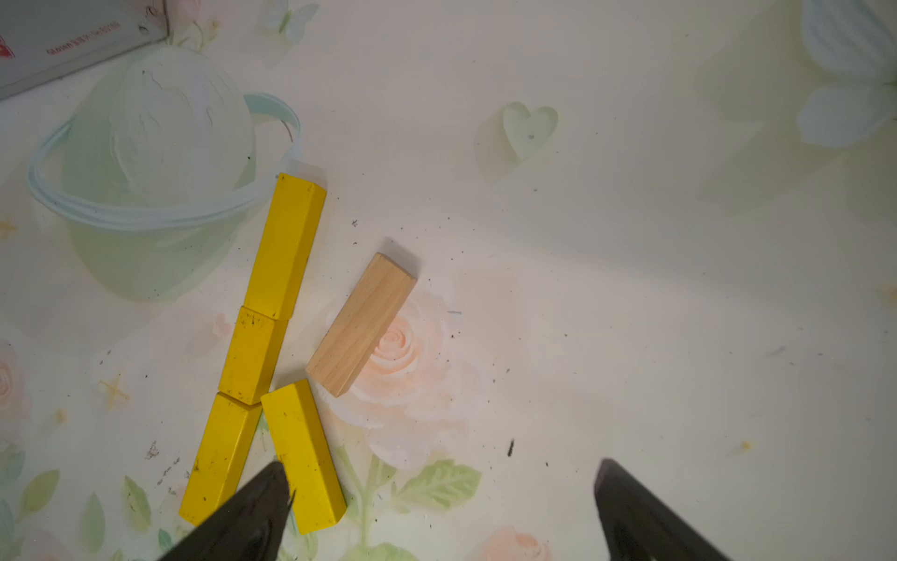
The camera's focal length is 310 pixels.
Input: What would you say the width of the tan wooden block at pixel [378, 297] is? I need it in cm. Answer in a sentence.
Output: The tan wooden block at pixel [378, 297] is roughly 3.3 cm across.
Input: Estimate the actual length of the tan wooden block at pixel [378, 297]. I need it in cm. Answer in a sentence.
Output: In the real world, the longest dimension of the tan wooden block at pixel [378, 297] is about 9.1 cm.
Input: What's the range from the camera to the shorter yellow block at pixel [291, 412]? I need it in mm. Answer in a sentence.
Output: The camera is separated from the shorter yellow block at pixel [291, 412] by 214 mm.
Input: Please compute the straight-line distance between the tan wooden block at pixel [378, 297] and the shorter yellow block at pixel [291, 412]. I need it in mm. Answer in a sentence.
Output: The straight-line distance between the tan wooden block at pixel [378, 297] and the shorter yellow block at pixel [291, 412] is 95 mm.
